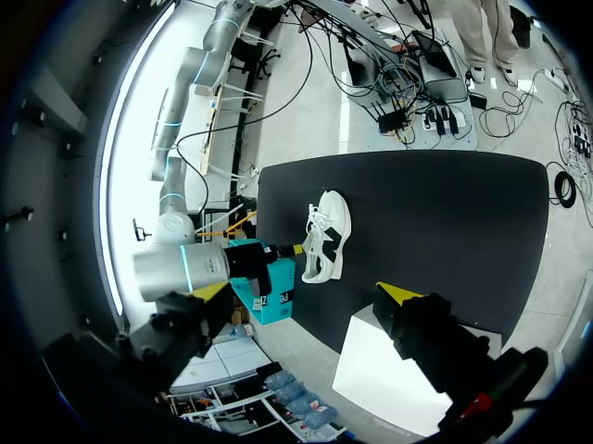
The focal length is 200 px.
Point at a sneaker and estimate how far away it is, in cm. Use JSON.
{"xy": [325, 237], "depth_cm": 54.8}
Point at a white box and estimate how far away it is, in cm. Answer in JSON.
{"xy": [390, 374], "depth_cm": 29.1}
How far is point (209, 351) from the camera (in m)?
2.48
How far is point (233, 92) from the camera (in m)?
3.03
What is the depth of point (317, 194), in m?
0.69
